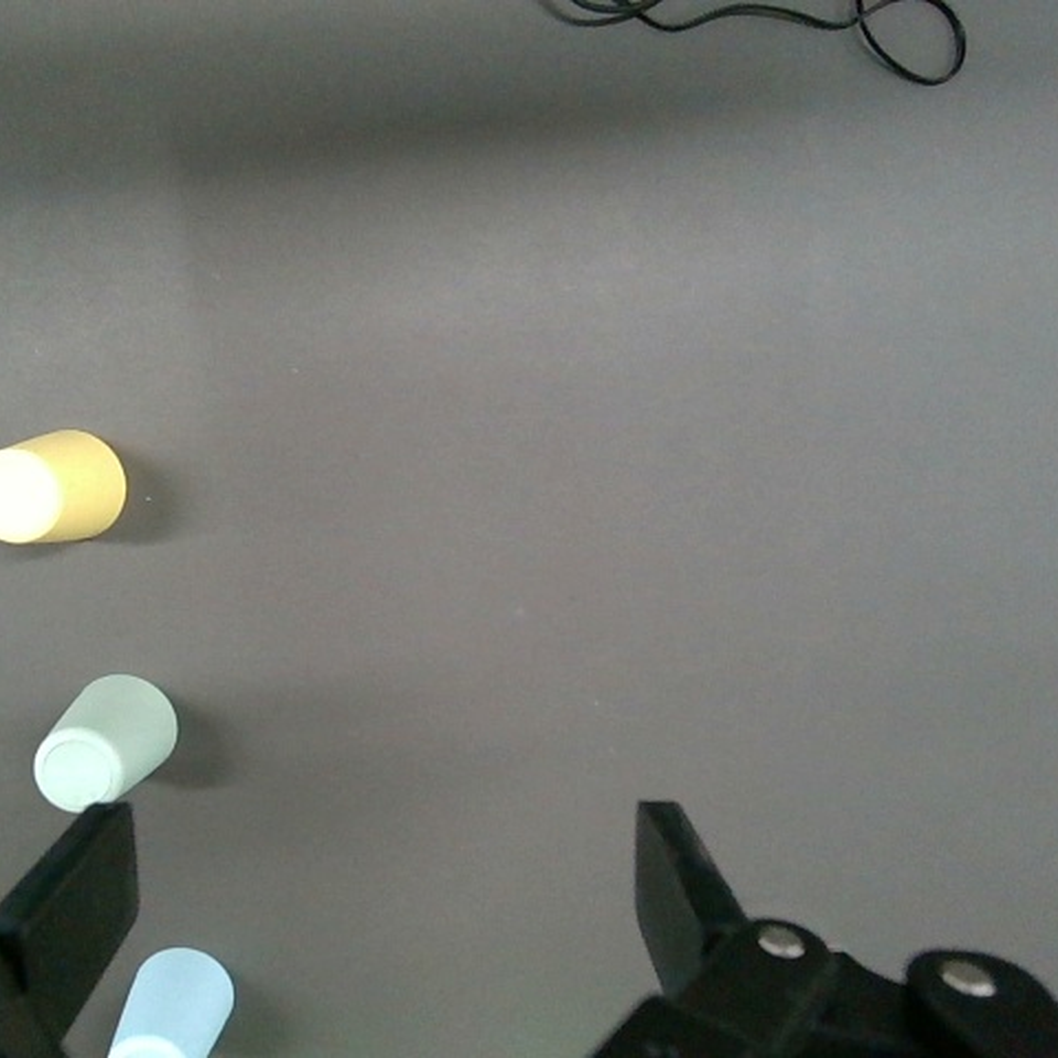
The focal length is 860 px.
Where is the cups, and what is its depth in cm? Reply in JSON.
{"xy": [104, 743], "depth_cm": 52.4}
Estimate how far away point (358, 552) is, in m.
0.60
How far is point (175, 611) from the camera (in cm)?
60.2
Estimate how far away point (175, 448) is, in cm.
58.6
